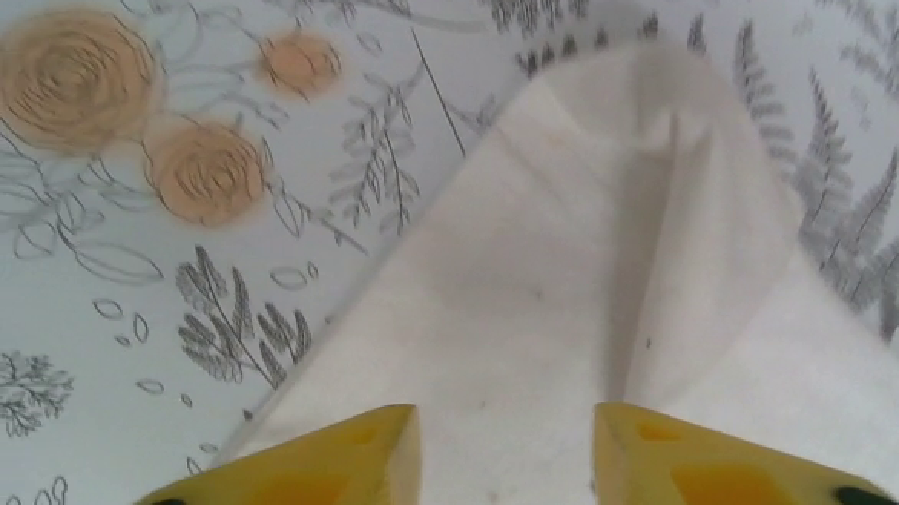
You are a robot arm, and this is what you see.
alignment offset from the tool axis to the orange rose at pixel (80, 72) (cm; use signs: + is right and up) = [-10.9, +3.7]
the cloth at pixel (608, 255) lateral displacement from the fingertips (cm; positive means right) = +3.1
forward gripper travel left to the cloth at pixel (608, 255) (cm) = 8.7
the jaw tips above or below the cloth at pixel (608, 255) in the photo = below
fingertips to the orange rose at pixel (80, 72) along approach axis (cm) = 8.3
